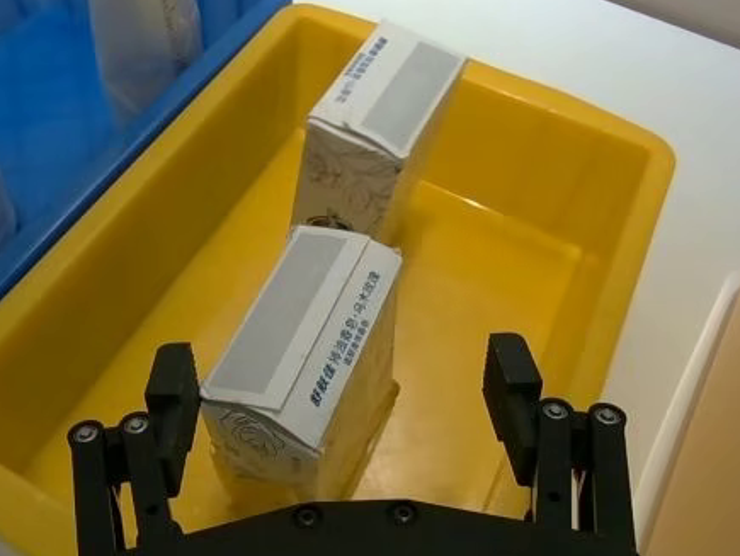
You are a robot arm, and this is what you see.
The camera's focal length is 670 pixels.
16 inches: is pixel 17,242 farther than that from the camera?
(A) Yes
(B) No
=> B
depth of pixel 62,63
(A) 23.0 inches
(B) 14.1 inches
(C) 37.7 inches
(D) 8.6 inches
=> B
Estimate the camera's range to pixel 480,126.
(A) 11.9 inches
(B) 22.7 inches
=> A
If I drew a straight line from pixel 480,126 to pixel 148,490, how long would it be?
(A) 72.6 inches
(B) 35.7 inches
(C) 17.6 inches
(D) 8.7 inches
=> D
